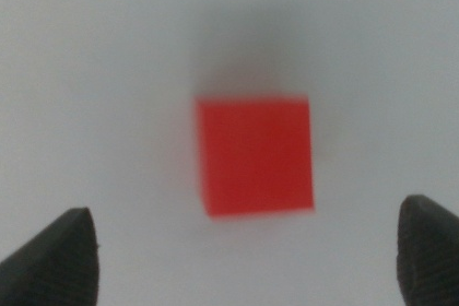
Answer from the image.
How much jaw opening does the red cube at [254, 129] require? ~4.8 cm
From where this photo was taken, how far away is the red cube at [254, 129]? ~21.2 cm
